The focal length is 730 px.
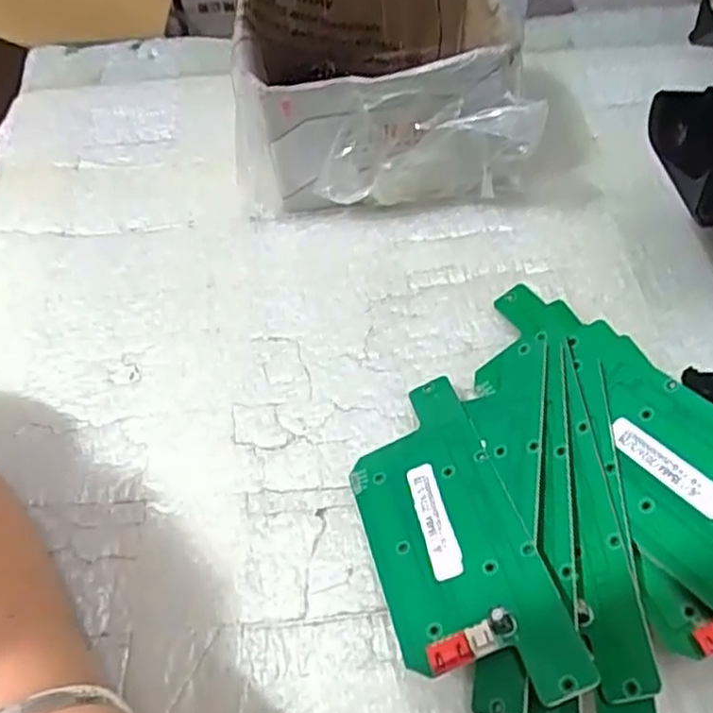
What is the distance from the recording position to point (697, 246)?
1.152 ft

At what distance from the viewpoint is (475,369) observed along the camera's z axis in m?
0.322

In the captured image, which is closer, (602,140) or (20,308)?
(20,308)

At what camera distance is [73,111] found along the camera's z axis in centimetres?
42.2

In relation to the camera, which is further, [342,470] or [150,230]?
[150,230]

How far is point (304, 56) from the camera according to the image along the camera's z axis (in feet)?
1.270

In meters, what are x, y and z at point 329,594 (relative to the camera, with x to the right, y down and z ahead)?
(-0.010, 0.089, 0.275)

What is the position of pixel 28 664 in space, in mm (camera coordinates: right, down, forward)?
(-87, 82, 196)

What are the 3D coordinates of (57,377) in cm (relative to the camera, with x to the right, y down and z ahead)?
(-13.3, 0.9, 32.6)

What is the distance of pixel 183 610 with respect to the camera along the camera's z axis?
0.900ft

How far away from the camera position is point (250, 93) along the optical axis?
0.322 m

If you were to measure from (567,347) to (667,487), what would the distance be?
2.67 inches

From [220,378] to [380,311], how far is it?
8.0cm

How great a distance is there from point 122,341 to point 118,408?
36mm

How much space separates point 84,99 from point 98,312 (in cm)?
15.9

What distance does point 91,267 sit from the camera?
0.360 meters

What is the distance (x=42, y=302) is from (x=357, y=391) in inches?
6.16

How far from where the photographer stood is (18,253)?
0.367 metres

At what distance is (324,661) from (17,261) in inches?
9.62

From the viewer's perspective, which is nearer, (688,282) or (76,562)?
(76,562)

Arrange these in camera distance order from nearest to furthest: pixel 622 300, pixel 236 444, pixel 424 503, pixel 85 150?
1. pixel 424 503
2. pixel 236 444
3. pixel 622 300
4. pixel 85 150

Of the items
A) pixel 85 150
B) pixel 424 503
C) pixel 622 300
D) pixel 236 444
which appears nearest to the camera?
pixel 424 503

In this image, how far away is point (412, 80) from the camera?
1.053 ft
